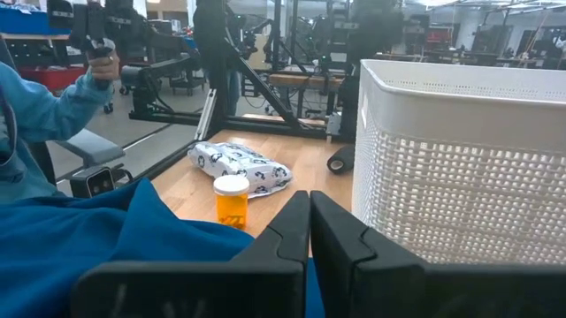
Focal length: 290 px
[INFO] the cloth at x=65, y=234 left-right relation to gripper: left
[INFO] depth at the cloth at x=65, y=234 (cm): 20.5
[INFO] Up/down to aim the jaws at the cloth at x=65, y=234 (camera frame): down
